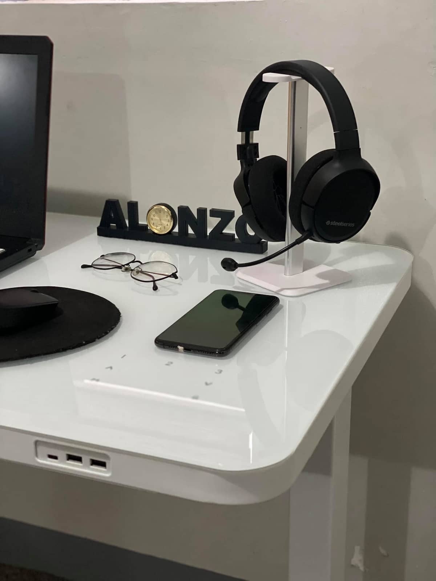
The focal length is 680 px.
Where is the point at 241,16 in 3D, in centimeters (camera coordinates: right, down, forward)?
(4, -45, 112)

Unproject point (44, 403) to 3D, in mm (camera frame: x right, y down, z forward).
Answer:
(-166, 108, 648)

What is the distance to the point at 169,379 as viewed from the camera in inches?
27.1

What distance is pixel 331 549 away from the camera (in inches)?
34.1

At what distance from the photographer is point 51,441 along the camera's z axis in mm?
603

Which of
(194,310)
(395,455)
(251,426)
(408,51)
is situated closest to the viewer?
(251,426)

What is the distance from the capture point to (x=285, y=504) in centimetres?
135

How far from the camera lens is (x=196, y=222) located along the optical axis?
109cm

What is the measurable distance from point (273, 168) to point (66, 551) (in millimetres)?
1073

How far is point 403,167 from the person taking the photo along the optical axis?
3.61 ft

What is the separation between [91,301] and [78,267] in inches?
6.8

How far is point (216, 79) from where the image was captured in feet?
3.83

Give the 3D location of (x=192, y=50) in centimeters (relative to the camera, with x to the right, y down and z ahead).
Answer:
(-4, -41, 117)

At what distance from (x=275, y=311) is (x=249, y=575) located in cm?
82

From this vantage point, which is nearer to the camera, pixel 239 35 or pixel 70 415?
pixel 70 415

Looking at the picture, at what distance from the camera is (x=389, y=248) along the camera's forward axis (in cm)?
109

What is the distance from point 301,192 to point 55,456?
44cm

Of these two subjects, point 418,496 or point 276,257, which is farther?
point 418,496

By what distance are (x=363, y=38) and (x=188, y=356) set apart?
0.63 meters

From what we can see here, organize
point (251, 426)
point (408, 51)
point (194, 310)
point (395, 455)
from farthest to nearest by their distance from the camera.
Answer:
1. point (395, 455)
2. point (408, 51)
3. point (194, 310)
4. point (251, 426)

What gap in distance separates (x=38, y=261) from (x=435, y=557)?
3.02 ft

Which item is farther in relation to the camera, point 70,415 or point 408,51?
point 408,51

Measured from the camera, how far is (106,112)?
1264 mm
